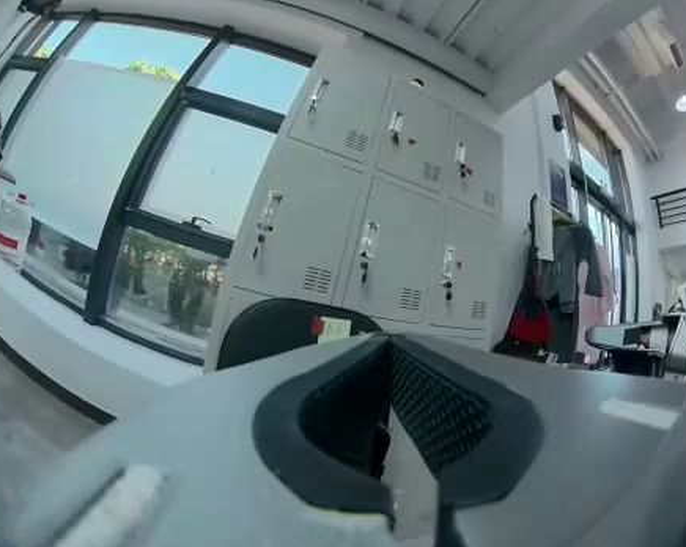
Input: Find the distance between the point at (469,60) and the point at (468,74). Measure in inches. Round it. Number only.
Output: 6
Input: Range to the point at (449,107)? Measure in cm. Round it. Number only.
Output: 75
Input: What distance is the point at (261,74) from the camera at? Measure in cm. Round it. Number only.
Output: 130
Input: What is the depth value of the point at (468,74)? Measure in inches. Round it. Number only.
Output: 49
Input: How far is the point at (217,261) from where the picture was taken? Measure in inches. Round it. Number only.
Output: 51
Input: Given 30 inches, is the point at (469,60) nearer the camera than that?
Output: No.
